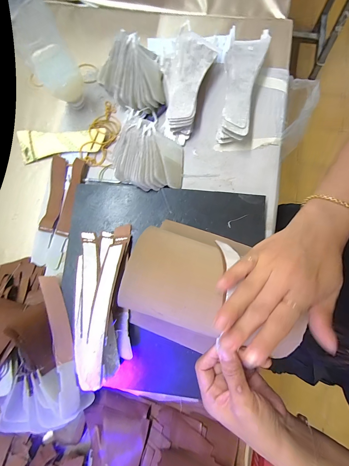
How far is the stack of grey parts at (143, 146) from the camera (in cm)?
37.3
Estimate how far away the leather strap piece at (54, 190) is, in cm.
39.3
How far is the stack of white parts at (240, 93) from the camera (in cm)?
38.6
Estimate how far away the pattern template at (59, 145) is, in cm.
40.1
